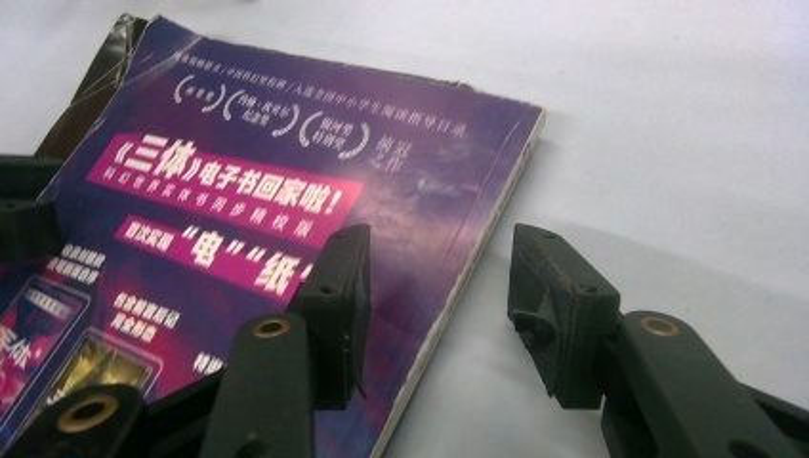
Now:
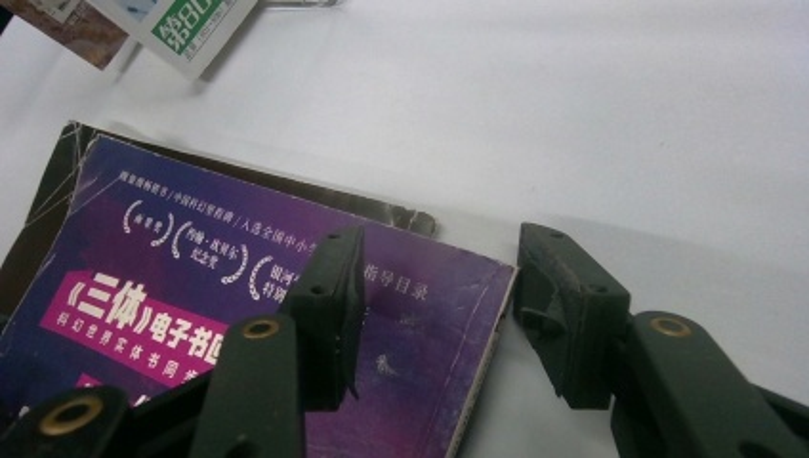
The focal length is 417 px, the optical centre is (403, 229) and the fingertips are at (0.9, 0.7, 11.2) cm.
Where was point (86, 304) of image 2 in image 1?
[134, 160]
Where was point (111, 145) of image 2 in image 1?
[167, 29]
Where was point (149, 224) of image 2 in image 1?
[201, 94]
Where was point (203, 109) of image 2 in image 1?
[255, 13]
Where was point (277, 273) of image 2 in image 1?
[327, 124]
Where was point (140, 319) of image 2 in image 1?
[189, 169]
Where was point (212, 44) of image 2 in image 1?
out of view
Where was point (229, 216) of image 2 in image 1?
[282, 84]
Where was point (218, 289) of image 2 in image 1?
[268, 141]
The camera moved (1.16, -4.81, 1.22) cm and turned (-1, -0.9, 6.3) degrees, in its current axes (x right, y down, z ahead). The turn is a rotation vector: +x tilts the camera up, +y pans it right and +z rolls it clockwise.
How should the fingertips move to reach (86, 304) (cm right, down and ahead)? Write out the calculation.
Same point in image 1: (134, 160)
Lens distortion: small
Without the rotation = (134, 160) rotated by (1, 0.9, -6.3) degrees = (136, 183)
Shift in y = 183 - 304 = -121 px
Pixels from centre = 183 - 229 = -46 px
Depth = (focal length * move down - pixels from centre * move ahead) / shift = (417 * (-4.81) - (-46) * 1.22) / (-121) = (-2005.77 - (-56.12)) / (-121) = -1949.65 / (-121) = 16.1 cm
Right of the camera ~ -12.4 cm
Down from the camera ~ 2.9 cm
From the fingertips = (right, down, depth) - fingertips = (-12.4, 2.9, 16.1) - (0.9, 0.7, 11.2) = (-13.3, 2.2, 4.9) cm
Between the fingers? no
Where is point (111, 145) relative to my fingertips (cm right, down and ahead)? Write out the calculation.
Same point in image 1: (167, 29)
Lens distortion: small
Without the rotation = (167, 29) rotated by (1, 0.9, -6.3) degrees = (153, 49)
Shift in y = 49 - 145 = -96 px
Pixels from centre = 49 - 229 = -180 px
Depth = (focal length * move down - pixels from centre * move ahead) / shift = (417 * (-4.81) - (-180) * 1.22) / (-96) = (-2005.77 - (-219.6)) / (-96) = -1786.17 / (-96) = 18.6 cm
Right of the camera ~ -13.2 cm
Down from the camera ~ -3.8 cm
From the fingertips = (right, down, depth) - fingertips = (-13.2, -3.8, 18.6) - (0.9, 0.7, 11.2) = (-14.1, -4.5, 7.4) cm
Between the fingers? no
